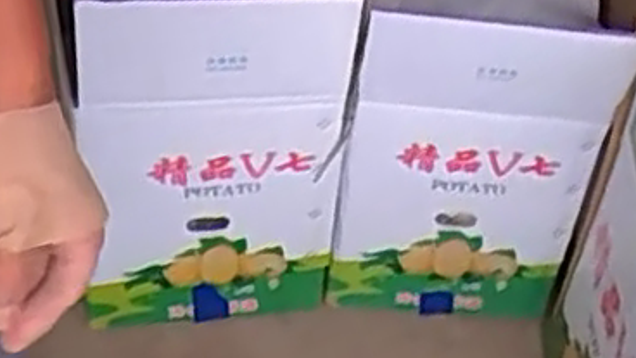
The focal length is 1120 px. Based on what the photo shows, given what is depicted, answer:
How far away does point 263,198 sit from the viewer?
119.9 centimetres

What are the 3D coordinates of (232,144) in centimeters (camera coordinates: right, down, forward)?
(-8.6, -3.5, 113.2)

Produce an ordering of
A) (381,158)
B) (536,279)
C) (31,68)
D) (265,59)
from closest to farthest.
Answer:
1. (31,68)
2. (265,59)
3. (381,158)
4. (536,279)

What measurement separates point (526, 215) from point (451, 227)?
0.083 m

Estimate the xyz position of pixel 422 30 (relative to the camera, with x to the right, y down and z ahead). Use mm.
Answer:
(104, -148, 1117)

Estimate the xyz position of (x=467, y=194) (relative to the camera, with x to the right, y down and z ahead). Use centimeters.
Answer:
(16.2, 1.7, 121.6)

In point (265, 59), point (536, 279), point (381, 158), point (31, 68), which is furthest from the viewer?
point (536, 279)

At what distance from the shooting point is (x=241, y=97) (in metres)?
1.072

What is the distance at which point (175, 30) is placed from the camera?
3.496 feet

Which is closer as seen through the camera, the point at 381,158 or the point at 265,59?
the point at 265,59

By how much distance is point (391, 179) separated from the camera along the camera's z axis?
1.205 meters

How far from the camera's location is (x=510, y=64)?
1.089 m

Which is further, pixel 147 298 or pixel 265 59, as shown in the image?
pixel 147 298

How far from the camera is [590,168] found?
119.9 centimetres

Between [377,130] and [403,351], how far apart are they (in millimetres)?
314

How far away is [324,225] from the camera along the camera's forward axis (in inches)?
49.04

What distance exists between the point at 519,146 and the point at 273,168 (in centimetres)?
25.5

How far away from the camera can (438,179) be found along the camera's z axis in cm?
120.4

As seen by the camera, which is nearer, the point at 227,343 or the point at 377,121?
the point at 377,121

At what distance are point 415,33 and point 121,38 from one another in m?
0.287

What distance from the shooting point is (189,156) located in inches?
44.72

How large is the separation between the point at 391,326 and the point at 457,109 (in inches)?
13.64

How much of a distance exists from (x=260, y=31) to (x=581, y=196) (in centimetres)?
41.5
